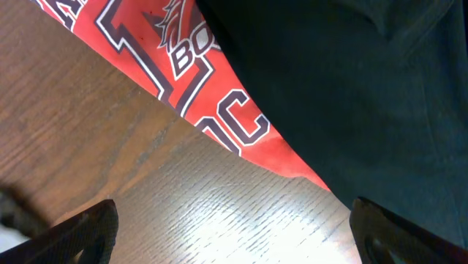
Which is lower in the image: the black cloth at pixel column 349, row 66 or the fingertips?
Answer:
the fingertips
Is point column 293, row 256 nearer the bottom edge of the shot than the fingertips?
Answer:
yes
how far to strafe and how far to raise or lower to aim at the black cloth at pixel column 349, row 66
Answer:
4 inches right / 1 inch up
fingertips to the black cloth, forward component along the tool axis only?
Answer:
5 inches
